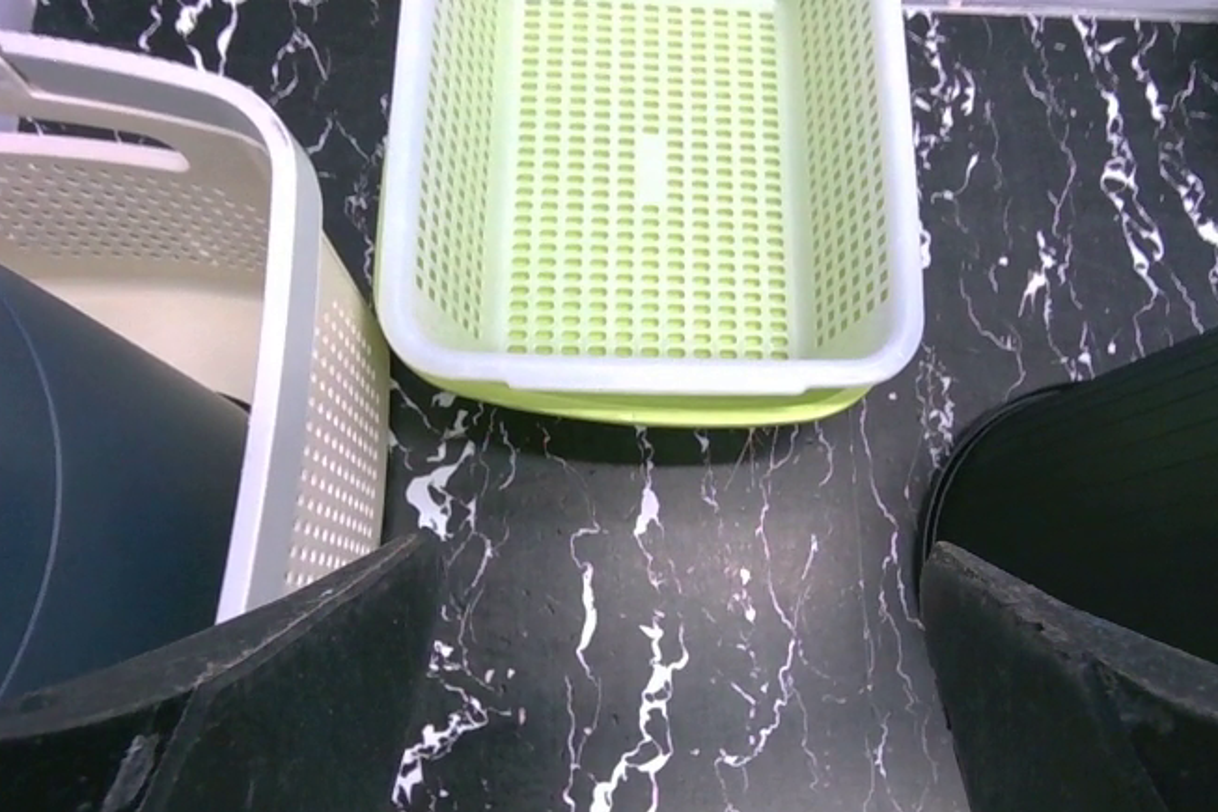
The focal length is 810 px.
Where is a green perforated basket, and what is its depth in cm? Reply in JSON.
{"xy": [651, 200], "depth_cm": 50.8}
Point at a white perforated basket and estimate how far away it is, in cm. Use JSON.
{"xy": [166, 234], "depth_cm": 42.0}
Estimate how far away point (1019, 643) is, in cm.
10.3
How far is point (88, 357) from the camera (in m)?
0.26
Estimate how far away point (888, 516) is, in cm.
48.8
